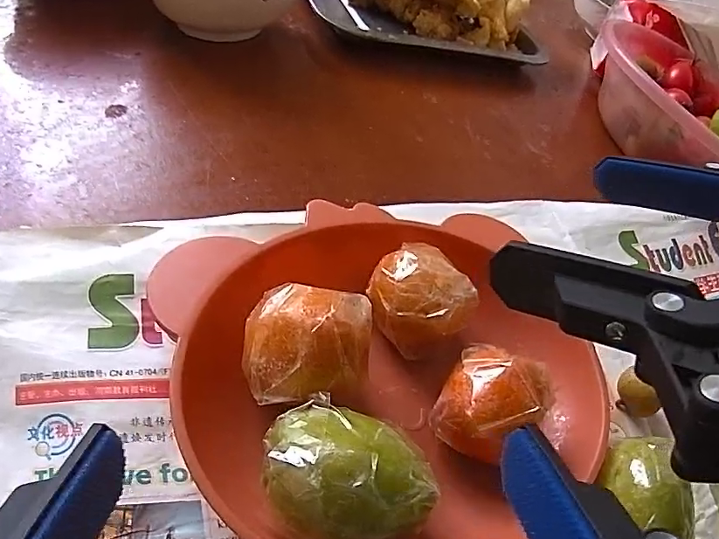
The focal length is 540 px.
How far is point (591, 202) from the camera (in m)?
0.295
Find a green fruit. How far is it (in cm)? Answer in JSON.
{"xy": [347, 483], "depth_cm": 13.0}
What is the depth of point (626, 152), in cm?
34.5
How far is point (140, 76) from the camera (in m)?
0.290
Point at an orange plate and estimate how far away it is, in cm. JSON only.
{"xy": [206, 286], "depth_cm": 17.8}
